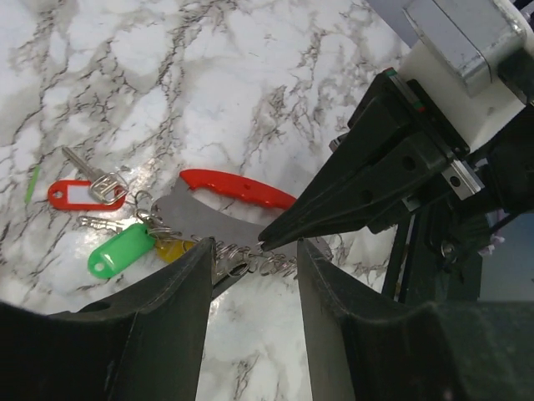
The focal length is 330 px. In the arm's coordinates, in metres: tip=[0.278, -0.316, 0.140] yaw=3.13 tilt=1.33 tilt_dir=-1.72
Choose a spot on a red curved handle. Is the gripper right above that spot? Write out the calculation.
Red curved handle: at (227, 184)
Where the gripper would land: (182, 287)
Offset right in the image ≈ 0.025 m
Offset up in the image ≈ 0.086 m
Image right, in the arm's axes = (cos(yaw), sin(yaw)) = (cos(3.13), sin(3.13)) = (-1.000, 0.012)
Image up, in the arm's axes = (-sin(yaw), cos(yaw)) = (-0.012, -1.000)
Move = offset right × image right + offset up × image up = 0.025 × (-1.000, 0.012) + 0.086 × (-0.012, -1.000) = (-0.026, -0.086) m
Goal = tip + move = (0.278, -0.316) + (-0.026, -0.086) = (0.252, -0.402) m
Length of the move = √((-0.026)² + (-0.086)²) = 0.090 m
Lined up (within 0.02 m)? 0.090 ≥ 0.02, so no
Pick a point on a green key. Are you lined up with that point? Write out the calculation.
Green key: at (127, 246)
Where the gripper would land: (182, 287)
Offset right in the image ≈ -0.044 m
Offset up in the image ≈ 0.022 m
Image right, in the arm's axes = (cos(yaw), sin(yaw)) = (cos(3.13), sin(3.13)) = (-1.000, 0.012)
Image up, in the arm's axes = (-sin(yaw), cos(yaw)) = (-0.012, -1.000)
Move = offset right × image right + offset up × image up = -0.044 × (-1.000, 0.012) + 0.022 × (-0.012, -1.000) = (0.044, -0.023) m
Goal = tip + move = (0.278, -0.316) + (0.044, -0.023) = (0.322, -0.339) m
Length of the move = √(0.044² + (-0.023)²) = 0.050 m
Lined up (within 0.02 m)? 0.050 ≥ 0.02, so no
